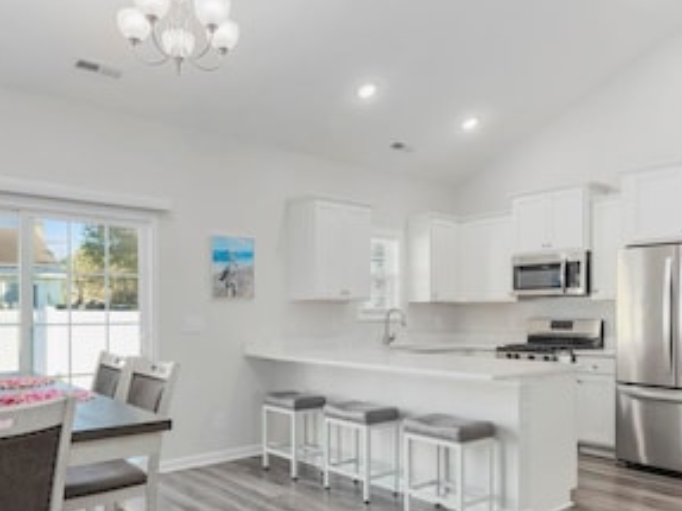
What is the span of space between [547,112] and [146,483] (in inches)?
211

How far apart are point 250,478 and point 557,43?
13.8ft

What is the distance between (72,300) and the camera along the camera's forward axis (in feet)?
14.3

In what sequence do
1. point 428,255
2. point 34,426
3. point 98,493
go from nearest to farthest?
point 34,426, point 98,493, point 428,255

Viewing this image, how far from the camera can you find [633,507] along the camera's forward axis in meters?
3.91

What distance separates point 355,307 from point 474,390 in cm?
243

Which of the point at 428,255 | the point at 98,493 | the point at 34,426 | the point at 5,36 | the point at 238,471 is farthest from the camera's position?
the point at 428,255

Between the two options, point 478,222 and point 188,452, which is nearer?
point 188,452

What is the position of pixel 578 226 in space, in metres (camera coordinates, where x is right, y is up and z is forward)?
(2.08, 0.22, 5.77)

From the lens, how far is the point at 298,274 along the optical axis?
5515mm

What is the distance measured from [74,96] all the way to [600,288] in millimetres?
4556

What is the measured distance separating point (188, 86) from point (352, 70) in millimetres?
1237

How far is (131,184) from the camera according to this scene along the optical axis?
4665mm

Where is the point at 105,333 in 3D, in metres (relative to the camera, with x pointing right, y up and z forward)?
(-1.76, -0.60, 4.50)

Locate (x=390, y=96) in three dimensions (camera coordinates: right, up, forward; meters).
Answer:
(0.39, 1.28, 5.37)

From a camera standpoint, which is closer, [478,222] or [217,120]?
[217,120]

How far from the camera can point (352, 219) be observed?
5748mm

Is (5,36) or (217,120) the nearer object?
(5,36)

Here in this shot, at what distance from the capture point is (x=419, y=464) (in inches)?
162

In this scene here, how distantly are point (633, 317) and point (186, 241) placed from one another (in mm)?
3521

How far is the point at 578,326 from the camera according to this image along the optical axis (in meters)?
6.01

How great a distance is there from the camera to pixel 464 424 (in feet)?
11.9

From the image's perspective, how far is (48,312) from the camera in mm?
4232
